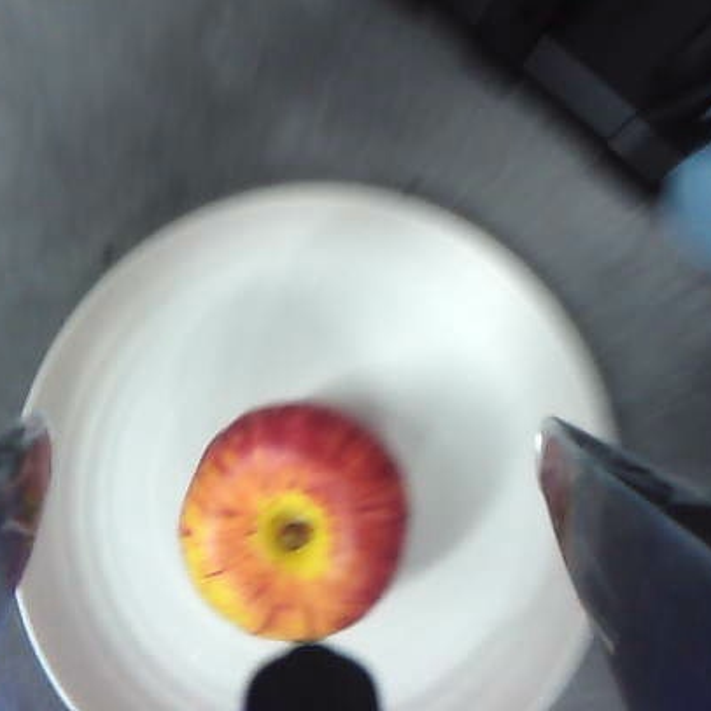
What's the distance between the gripper's fingertips and the plate at [361, 300]? I need it in metres.
Answer: 0.160
Does the TCP fall short of the apple at [295, 501] after 0.03m along its heading? (Y/N)
Answer: Y
In the wrist camera image, what side-to-side and up-down translation aligns the tool tip with the apple at [295, 501]? I need it in metres. Use signs: + is left and down.
Answer: (0.001, 0.059)
